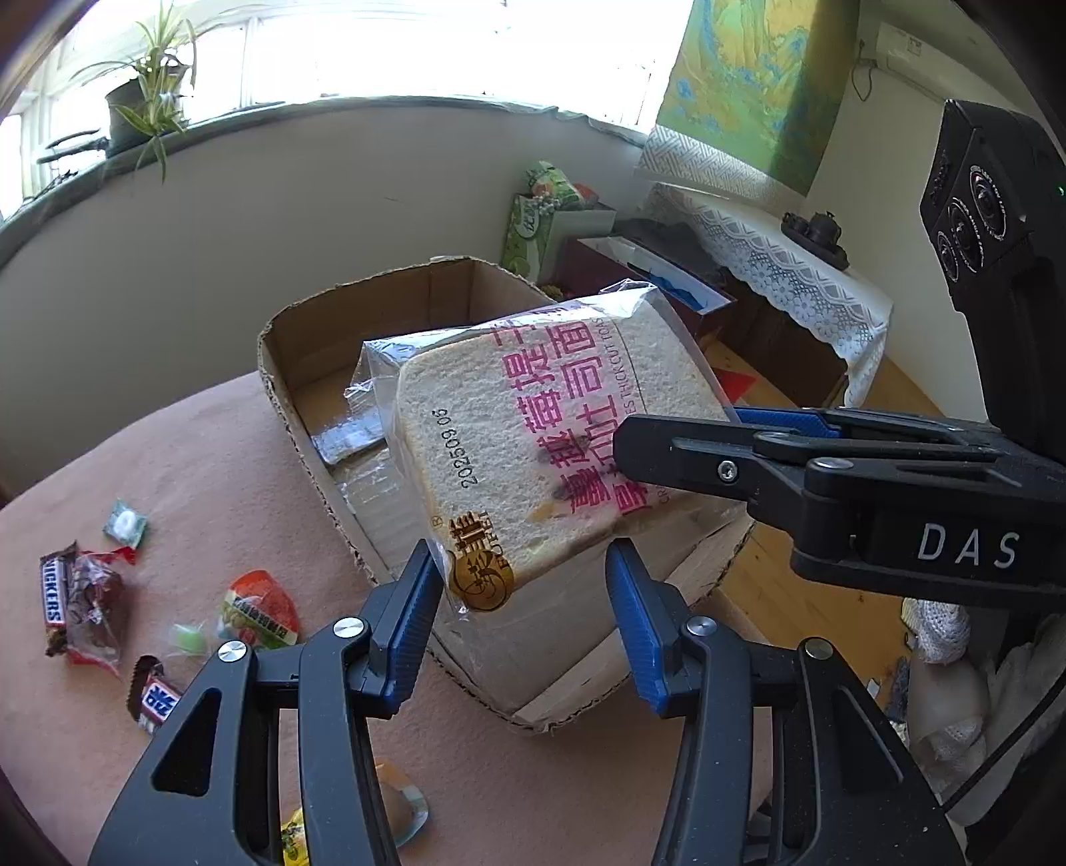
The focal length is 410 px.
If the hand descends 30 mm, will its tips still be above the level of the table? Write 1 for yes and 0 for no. 1
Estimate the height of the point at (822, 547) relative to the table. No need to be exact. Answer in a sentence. It's 150 mm up.
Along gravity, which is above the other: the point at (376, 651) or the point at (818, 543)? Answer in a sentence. It's the point at (818, 543).
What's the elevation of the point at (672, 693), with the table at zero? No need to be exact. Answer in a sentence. It's 120 mm up.
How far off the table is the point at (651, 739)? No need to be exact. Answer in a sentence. Its height is 0 mm.
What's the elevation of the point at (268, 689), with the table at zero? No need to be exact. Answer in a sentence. It's 108 mm up.
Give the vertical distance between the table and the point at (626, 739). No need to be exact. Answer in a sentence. It's 0 mm up.
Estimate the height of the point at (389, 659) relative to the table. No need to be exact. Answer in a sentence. Its height is 108 mm.
